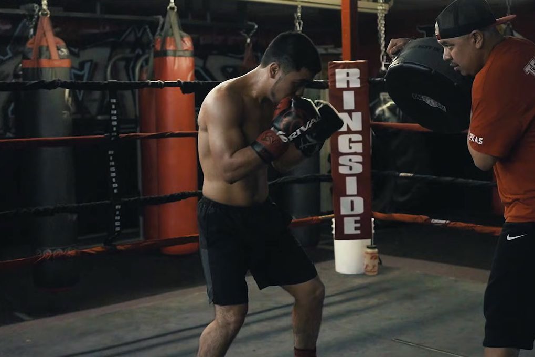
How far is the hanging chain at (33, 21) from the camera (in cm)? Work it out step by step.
Edges: (35, 3), (30, 38)
Physical size: about 17.7 cm
Size in pixels = sqrt((35 - 30)^2 + (38 - 3)^2) = 35 px
Focal length: about 820 px
Depth = focal length * physical size / size in pixels = 820 * 17.7 / 35 = 414.7 cm
